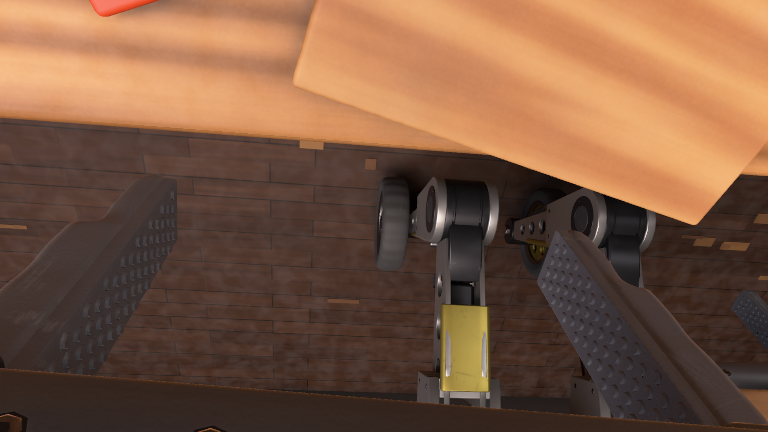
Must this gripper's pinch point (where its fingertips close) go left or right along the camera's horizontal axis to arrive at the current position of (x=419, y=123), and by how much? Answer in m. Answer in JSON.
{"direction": "right", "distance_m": 0.022}

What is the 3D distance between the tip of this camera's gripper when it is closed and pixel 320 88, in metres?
0.12

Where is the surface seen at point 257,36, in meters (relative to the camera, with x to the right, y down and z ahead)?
(-0.065, -0.092, 0.262)

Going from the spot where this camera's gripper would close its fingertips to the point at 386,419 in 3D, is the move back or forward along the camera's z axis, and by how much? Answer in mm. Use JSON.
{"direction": "back", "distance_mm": 90}

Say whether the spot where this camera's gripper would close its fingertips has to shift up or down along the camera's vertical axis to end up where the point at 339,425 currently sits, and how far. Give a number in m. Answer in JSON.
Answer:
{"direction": "down", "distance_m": 0.019}

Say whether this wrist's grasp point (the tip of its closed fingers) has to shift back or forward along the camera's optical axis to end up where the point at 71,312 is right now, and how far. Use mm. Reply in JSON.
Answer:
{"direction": "back", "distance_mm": 65}

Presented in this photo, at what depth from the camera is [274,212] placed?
1242mm

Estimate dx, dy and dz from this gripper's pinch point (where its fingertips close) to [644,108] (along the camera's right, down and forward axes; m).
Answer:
(0.137, -0.060, 0.109)

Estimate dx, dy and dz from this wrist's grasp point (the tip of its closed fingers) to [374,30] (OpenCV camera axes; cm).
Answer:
(0.0, -9.0, 8.1)

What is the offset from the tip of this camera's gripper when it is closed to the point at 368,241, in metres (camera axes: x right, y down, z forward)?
(-0.036, 0.060, 1.151)

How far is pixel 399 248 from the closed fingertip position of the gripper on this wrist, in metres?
0.91

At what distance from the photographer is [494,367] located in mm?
1594

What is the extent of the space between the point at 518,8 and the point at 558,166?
88 mm

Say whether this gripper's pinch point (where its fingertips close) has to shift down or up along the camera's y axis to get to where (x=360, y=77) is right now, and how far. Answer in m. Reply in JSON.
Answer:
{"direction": "up", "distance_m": 0.072}

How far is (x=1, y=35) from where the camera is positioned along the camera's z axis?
25.6 centimetres

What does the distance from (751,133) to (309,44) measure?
23.6 cm

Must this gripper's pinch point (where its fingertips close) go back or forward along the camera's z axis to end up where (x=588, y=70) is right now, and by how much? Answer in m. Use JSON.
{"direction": "forward", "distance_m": 0.096}

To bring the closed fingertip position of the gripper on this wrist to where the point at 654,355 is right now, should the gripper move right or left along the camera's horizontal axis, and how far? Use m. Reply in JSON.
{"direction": "right", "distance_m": 0.060}

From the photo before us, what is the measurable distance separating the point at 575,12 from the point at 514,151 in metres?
0.07

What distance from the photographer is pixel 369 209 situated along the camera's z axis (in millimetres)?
1250
